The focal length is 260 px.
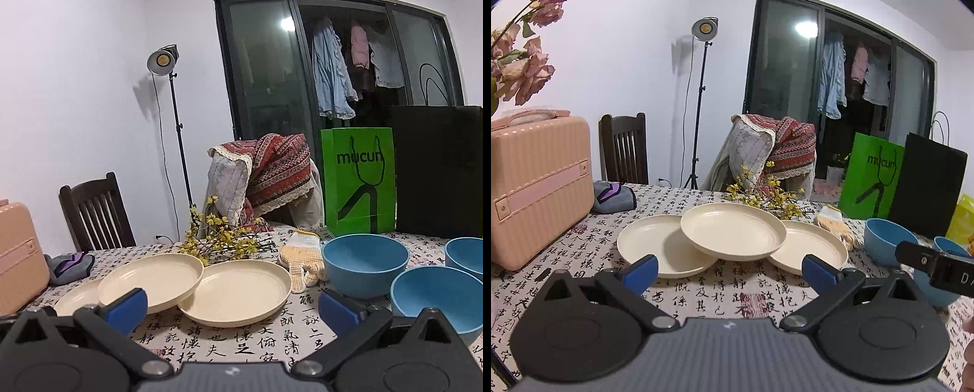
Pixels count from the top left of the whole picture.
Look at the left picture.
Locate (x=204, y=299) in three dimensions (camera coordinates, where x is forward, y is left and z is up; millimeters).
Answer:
(432, 66, -183)

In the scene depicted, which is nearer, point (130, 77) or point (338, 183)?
point (338, 183)

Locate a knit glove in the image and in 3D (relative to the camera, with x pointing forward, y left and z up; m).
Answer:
(302, 258), at (0.517, -0.126, -0.127)

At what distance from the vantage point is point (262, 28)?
6.419ft

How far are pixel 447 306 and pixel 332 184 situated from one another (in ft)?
1.38

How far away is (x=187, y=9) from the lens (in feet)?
5.91

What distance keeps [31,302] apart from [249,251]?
0.57 metres

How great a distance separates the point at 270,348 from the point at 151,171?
1.74 metres

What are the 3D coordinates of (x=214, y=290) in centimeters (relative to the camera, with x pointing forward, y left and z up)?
(46.2, 5.0, -17.3)

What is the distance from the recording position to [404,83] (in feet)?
6.45

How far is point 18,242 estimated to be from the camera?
44.6 cm

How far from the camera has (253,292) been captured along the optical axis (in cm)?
44.2

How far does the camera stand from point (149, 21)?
179.3cm

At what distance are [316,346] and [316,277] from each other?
175 mm

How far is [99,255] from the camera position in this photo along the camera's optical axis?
0.73 meters

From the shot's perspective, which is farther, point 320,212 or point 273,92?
point 273,92

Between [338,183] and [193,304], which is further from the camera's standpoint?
[338,183]

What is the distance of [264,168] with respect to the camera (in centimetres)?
120.8
